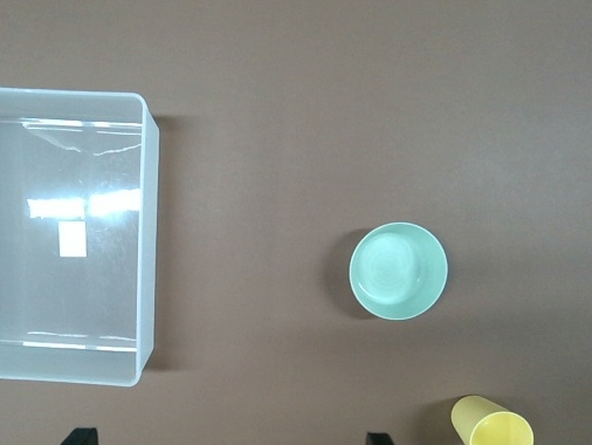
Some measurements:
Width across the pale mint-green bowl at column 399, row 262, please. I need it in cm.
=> 11.9 centimetres
